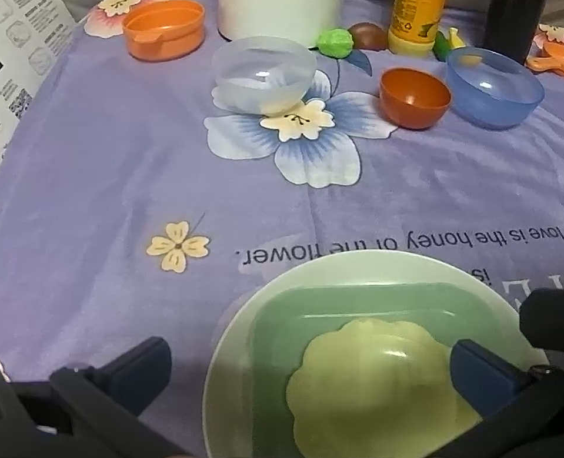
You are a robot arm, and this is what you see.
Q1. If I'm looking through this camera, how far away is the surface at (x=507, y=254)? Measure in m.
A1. 0.283 m

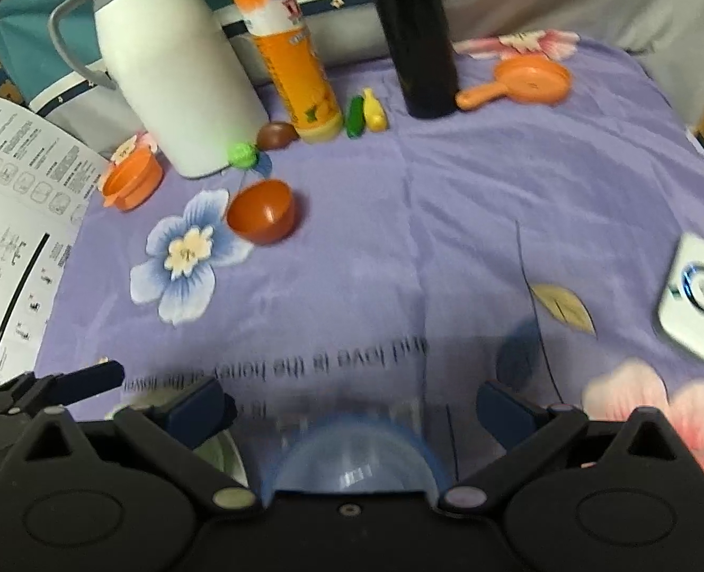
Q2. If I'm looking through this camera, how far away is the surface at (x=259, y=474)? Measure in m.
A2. 0.244 m

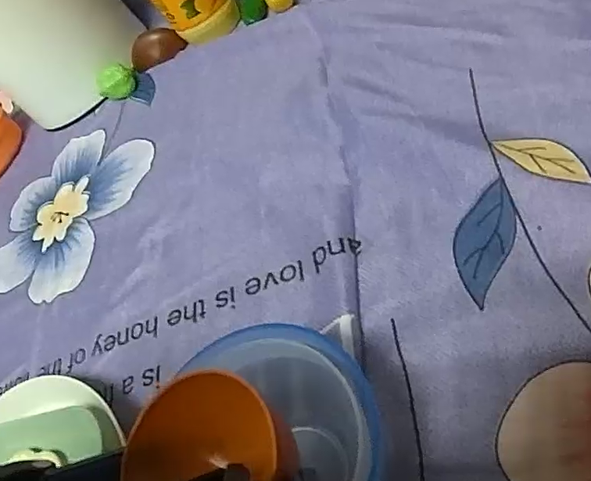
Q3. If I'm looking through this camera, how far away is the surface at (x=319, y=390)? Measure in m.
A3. 0.202 m

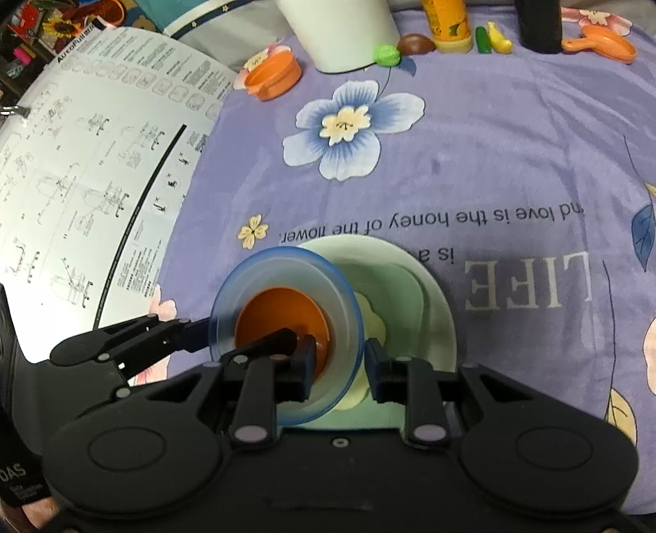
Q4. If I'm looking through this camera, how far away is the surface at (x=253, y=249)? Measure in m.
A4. 0.311 m

